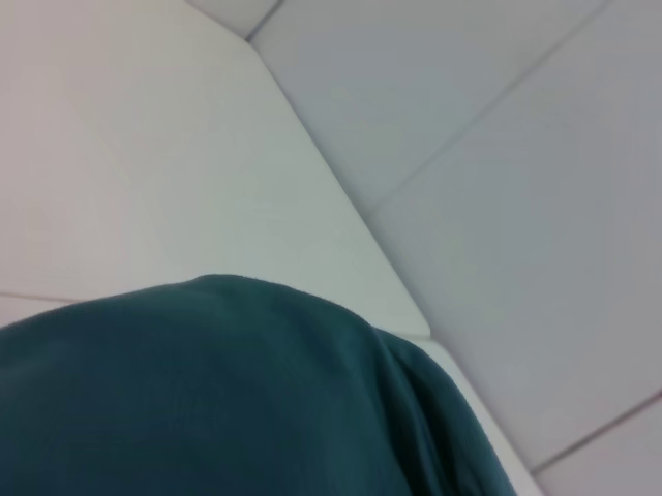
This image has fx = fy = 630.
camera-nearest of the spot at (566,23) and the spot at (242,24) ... the spot at (566,23)
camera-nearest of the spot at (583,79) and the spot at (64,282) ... the spot at (64,282)
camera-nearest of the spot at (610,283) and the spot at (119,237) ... the spot at (119,237)
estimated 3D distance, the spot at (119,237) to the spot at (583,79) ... 52.9 cm
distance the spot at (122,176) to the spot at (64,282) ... 14.1 cm
